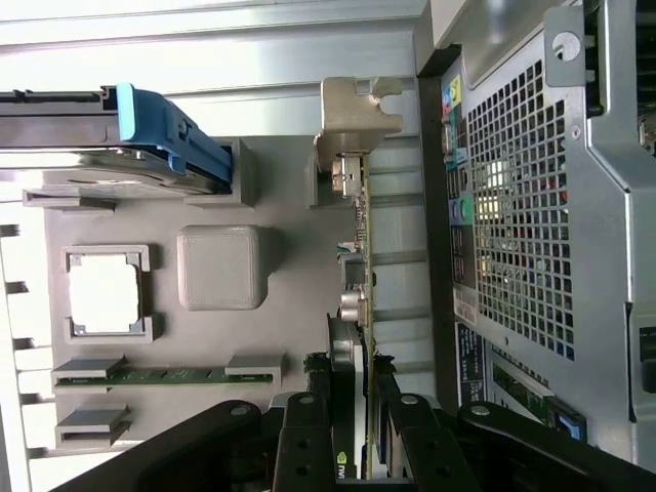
> the gpu at x=357, y=308 or the spot at pixel x=494, y=97 nearer to camera
gpu at x=357, y=308
> Please give distance of the spot at pixel x=426, y=364 from the spot at pixel x=476, y=358. Use cm. Leave out the unit.
3.5
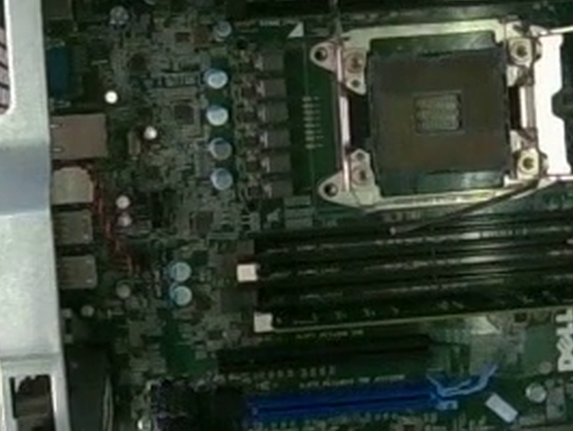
> Please give distance of the spot at pixel x=468, y=309 from the spot at pixel x=334, y=115. Use cm. Leave out the unit.
9.6
